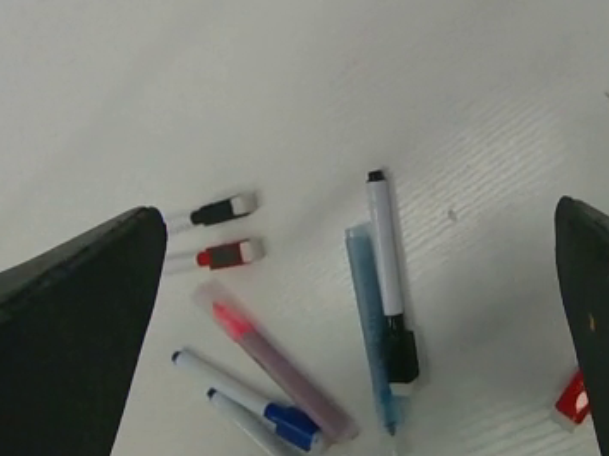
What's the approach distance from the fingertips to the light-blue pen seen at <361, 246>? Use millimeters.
93 mm

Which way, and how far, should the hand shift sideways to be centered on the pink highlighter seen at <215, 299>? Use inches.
3.5 in left

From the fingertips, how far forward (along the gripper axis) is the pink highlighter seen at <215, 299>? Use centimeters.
9.4 cm

